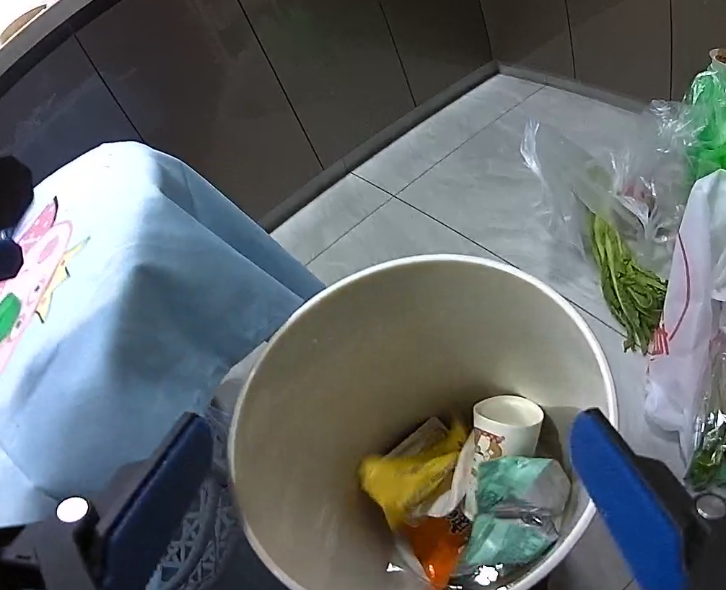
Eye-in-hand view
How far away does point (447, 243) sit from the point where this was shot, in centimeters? Along the camera's viewing axis, point (447, 243) is 91.7cm out.
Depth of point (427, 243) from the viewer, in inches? The distance between the lens and point (427, 243) is 36.7in.
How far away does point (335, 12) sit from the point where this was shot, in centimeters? The camera sees point (335, 12) at a depth of 91.9cm.
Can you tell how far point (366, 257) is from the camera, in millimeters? Along the camera's viewing axis, point (366, 257) is 972mm out.
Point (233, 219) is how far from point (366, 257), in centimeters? The direct distance between point (366, 257) and point (233, 219) works out to 62.6cm.
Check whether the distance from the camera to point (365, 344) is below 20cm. no
